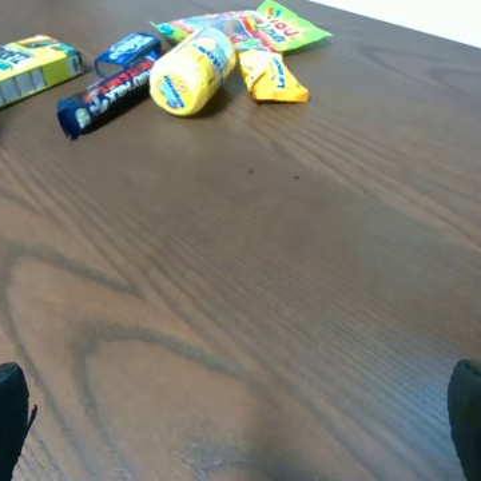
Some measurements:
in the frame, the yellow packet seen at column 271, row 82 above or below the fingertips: above
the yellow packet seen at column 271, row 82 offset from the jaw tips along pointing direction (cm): 38
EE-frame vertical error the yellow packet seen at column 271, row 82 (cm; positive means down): -3
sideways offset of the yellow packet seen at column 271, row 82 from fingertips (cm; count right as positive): 4
